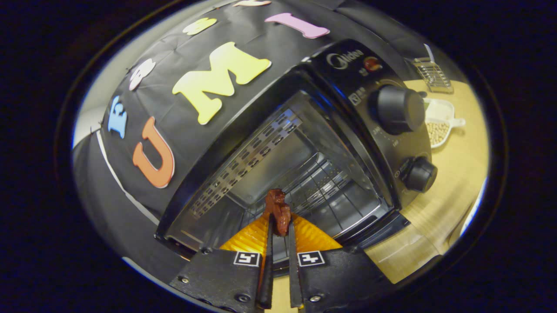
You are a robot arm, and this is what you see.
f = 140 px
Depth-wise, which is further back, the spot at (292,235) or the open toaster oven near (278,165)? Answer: The open toaster oven near (278,165)
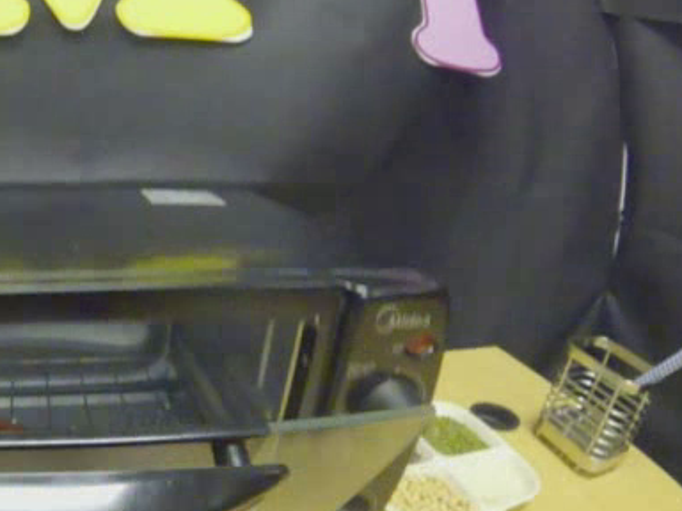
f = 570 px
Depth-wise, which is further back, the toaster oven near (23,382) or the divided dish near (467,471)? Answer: The divided dish
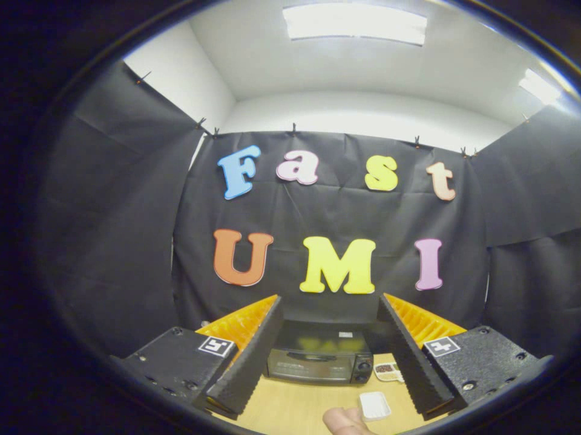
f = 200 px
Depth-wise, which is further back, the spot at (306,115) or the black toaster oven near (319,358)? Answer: The spot at (306,115)
